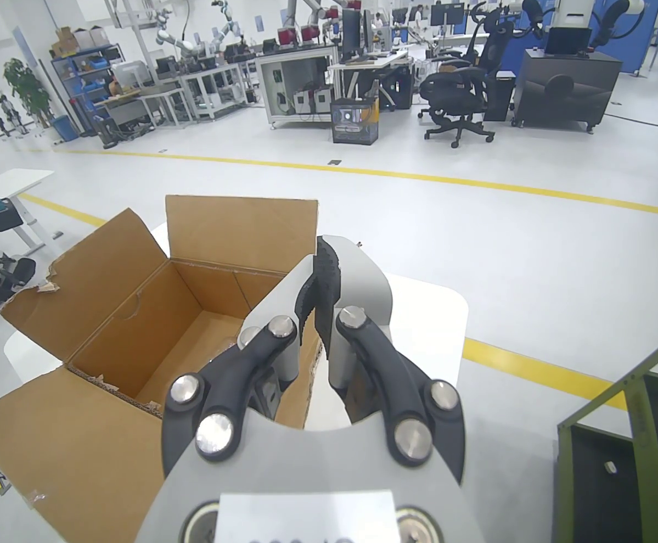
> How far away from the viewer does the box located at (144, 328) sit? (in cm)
I'd estimate 46.1 cm.
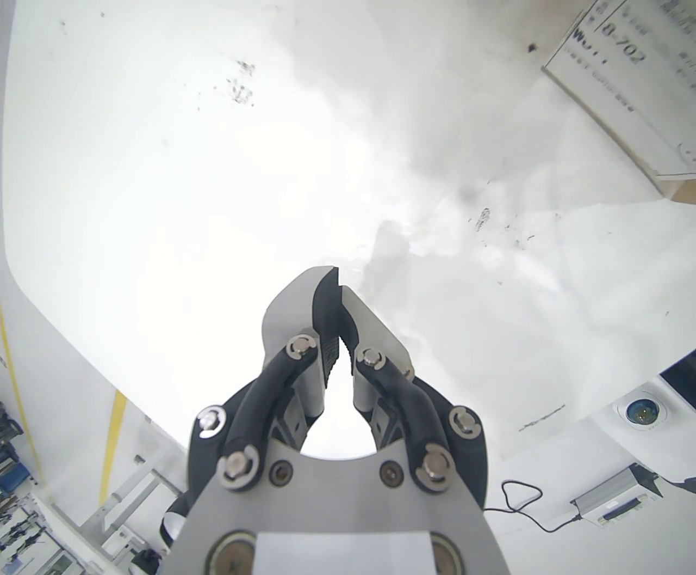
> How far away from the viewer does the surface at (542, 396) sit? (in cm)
I'd estimate 16.9 cm.
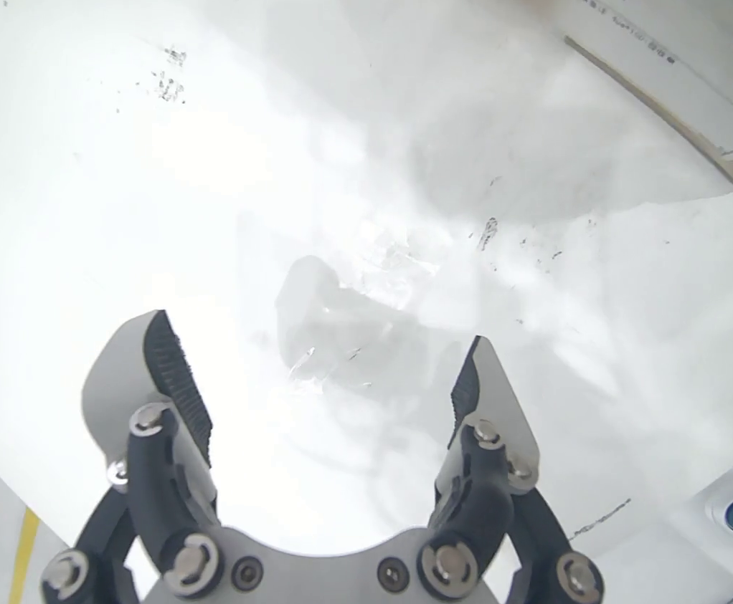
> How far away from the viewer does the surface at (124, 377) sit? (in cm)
I'd estimate 7.9 cm.
